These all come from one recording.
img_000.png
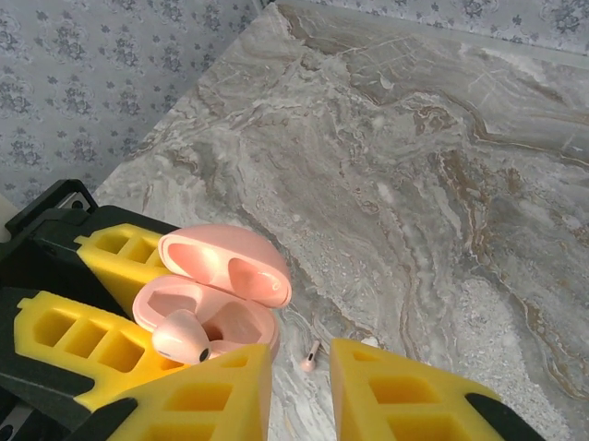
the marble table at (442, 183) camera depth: 41.7 cm
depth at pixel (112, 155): 68.0 cm
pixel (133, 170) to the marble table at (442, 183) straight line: 49.1 cm
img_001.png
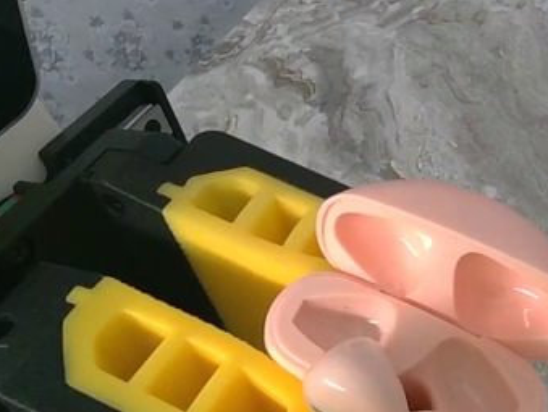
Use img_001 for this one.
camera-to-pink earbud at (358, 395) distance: 8.5 cm
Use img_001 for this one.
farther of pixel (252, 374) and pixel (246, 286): pixel (246, 286)
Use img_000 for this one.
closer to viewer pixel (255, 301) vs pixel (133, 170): pixel (255, 301)
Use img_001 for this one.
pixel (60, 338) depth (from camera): 10.9 cm
